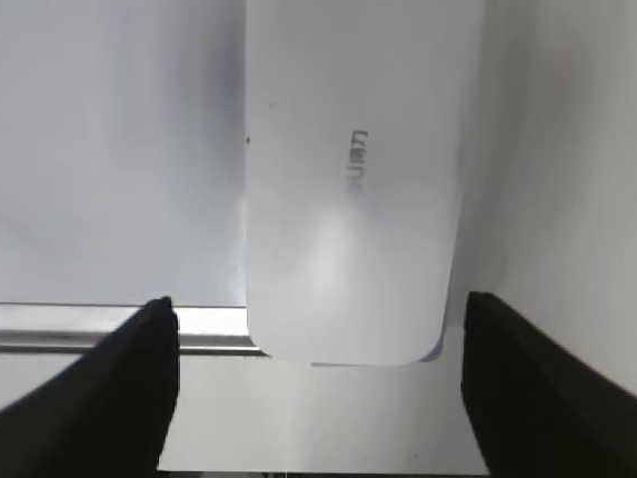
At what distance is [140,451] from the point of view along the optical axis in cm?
9.9

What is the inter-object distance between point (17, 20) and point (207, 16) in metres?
0.058

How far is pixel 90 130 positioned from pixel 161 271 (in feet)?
0.177

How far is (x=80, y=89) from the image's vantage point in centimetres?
17.5

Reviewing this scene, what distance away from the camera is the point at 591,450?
0.225ft

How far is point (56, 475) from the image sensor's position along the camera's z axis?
0.069 metres

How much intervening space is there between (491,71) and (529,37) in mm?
16

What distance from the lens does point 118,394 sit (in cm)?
8.9

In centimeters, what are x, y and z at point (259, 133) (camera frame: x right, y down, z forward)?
(-1.6, -2.9, 14.9)

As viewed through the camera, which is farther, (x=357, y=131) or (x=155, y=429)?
(x=357, y=131)

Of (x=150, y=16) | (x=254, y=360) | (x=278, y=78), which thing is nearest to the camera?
(x=278, y=78)

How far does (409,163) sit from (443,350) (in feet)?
0.306

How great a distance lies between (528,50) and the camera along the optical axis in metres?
0.178

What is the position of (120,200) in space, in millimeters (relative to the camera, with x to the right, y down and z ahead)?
(-68, -13, 188)

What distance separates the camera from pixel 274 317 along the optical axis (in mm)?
169

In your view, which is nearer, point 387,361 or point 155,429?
point 155,429

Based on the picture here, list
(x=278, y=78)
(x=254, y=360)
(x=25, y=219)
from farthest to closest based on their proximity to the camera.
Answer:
(x=254, y=360) → (x=25, y=219) → (x=278, y=78)

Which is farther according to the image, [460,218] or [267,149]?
[460,218]

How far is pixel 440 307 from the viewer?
168 millimetres

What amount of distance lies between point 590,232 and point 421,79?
0.334 ft

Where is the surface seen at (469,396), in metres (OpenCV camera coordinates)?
(0.032, 0.033, 0.116)

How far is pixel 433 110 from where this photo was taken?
0.146m

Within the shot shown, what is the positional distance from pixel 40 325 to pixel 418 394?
0.486ft
